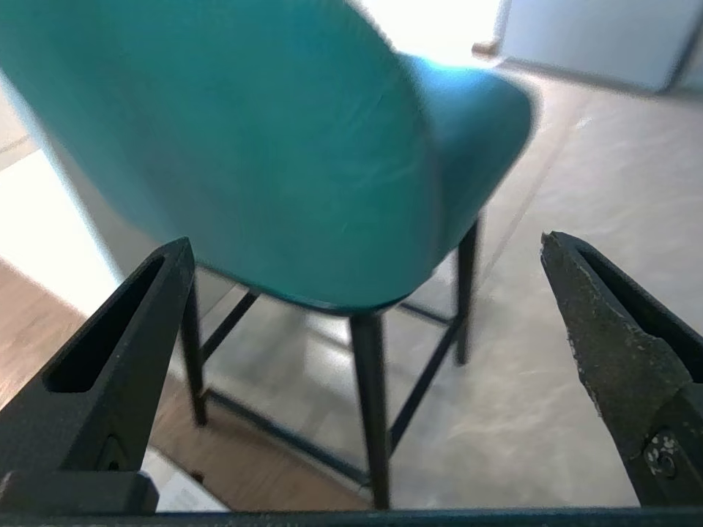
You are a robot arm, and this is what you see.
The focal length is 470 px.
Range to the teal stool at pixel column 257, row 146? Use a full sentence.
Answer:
In camera coordinates, the teal stool at pixel column 257, row 146 has a depth of 10.0 inches.
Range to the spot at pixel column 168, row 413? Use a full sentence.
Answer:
In camera coordinates, the spot at pixel column 168, row 413 has a depth of 35.5 inches.
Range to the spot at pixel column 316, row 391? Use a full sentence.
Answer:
In camera coordinates, the spot at pixel column 316, row 391 has a depth of 36.6 inches.
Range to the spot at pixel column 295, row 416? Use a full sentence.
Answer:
In camera coordinates, the spot at pixel column 295, row 416 has a depth of 35.1 inches.
